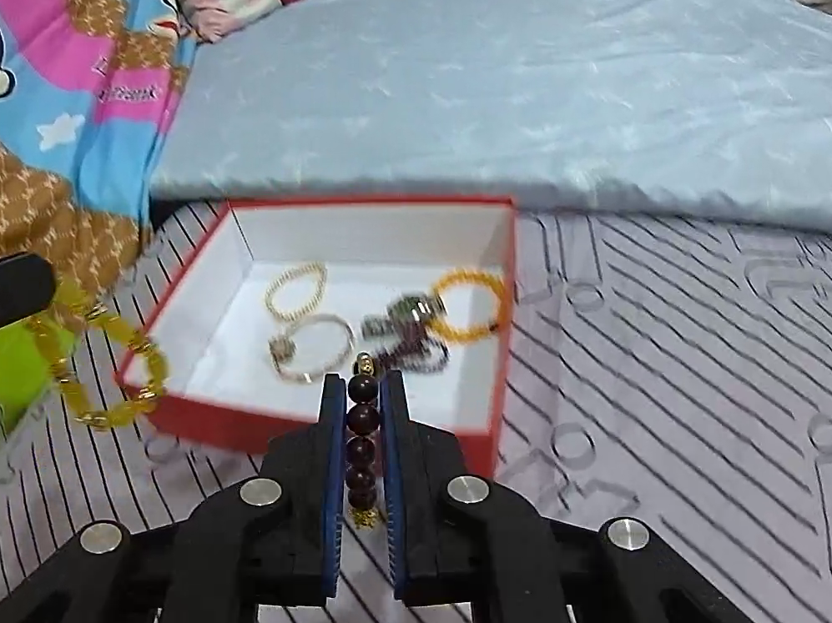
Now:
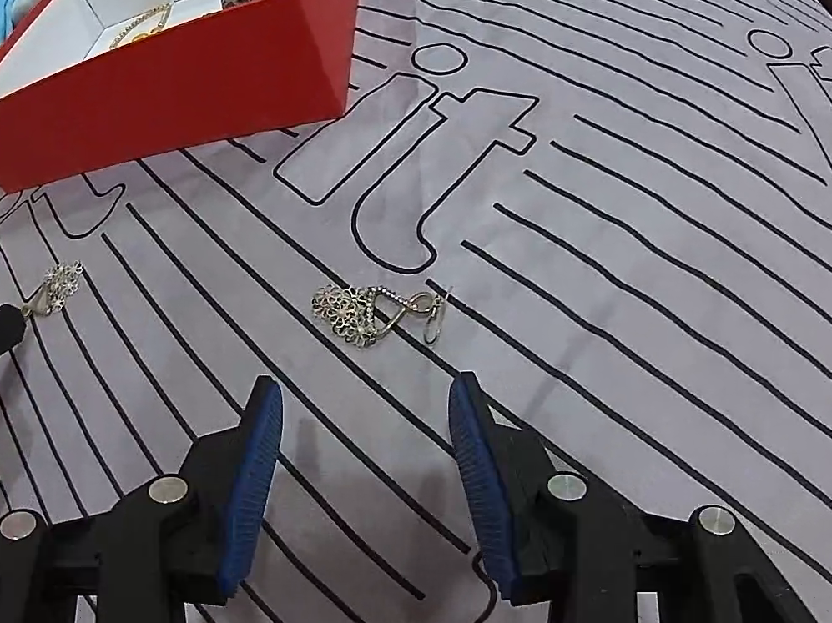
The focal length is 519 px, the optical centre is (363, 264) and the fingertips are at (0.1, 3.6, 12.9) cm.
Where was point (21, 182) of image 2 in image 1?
[178, 431]
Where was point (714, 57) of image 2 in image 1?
[777, 458]
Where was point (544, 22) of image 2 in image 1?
[660, 413]
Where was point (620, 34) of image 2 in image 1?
[714, 432]
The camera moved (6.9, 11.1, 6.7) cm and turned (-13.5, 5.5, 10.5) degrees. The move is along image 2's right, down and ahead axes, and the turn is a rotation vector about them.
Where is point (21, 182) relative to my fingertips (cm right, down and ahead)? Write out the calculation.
Same point in image 1: (178, 431)
Lens distortion: too large to triangulate
Estimated depth ≈ 25.8 cm
Right of the camera ≈ -20.5 cm
Down from the camera ≈ -4.9 cm
From the fingertips = (right, down, depth) − fingertips = (-20.5, -4.9, 25.8) − (0.1, 3.6, 12.9) = (-20.6, -8.5, 12.9) cm
Between the fingers? no
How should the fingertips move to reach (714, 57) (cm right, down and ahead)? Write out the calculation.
Same point in image 1: (777, 458)
Lens distortion: too large to triangulate
Estimated depth ≈ 18.7 cm
Right of the camera ≈ 16.4 cm
Down from the camera ≈ -9.7 cm
From the fingertips = (right, down, depth) − fingertips = (16.4, -9.7, 18.7) − (0.1, 3.6, 12.9) = (16.3, -13.3, 5.8) cm
Between the fingers? no
